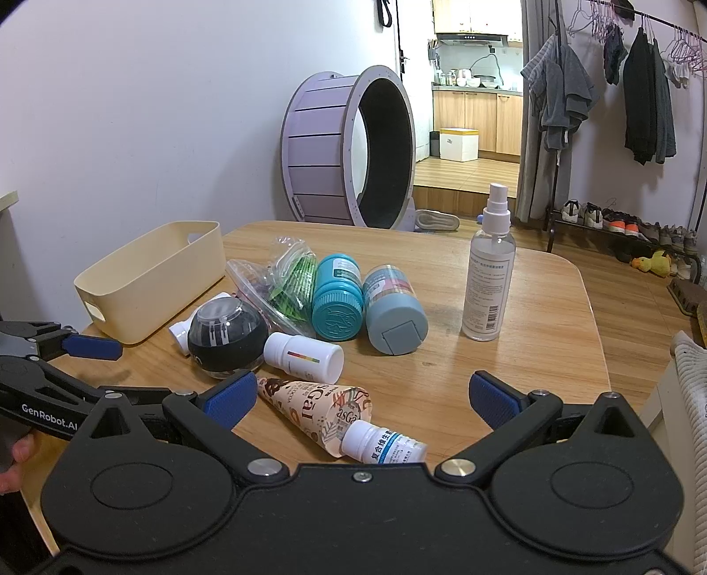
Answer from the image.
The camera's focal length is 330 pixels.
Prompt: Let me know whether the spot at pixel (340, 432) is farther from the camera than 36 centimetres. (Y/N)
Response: N

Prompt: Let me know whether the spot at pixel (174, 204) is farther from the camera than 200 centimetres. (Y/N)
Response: N

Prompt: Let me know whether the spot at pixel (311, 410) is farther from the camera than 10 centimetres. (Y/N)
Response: Y

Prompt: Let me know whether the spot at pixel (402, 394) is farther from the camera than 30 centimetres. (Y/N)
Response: N

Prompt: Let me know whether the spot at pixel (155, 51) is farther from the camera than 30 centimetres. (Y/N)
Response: Y

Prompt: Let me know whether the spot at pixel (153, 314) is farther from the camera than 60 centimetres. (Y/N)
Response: N

